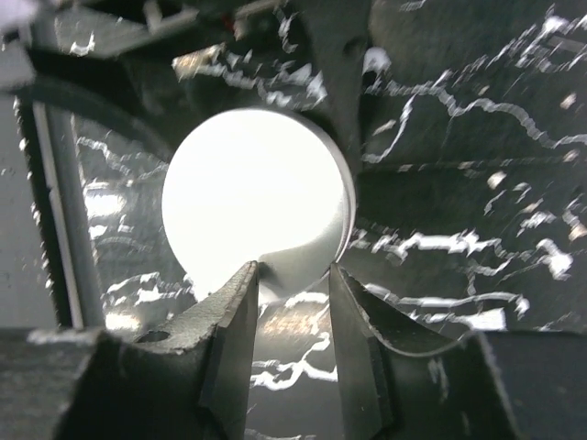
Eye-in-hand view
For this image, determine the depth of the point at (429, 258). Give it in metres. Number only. 0.20
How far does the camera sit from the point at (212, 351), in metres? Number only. 0.07
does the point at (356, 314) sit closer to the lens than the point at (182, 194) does yes
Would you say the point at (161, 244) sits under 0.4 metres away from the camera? yes
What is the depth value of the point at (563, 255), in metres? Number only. 0.19
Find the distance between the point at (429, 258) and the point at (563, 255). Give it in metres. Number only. 0.07
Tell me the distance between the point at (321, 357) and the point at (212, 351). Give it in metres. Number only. 0.17
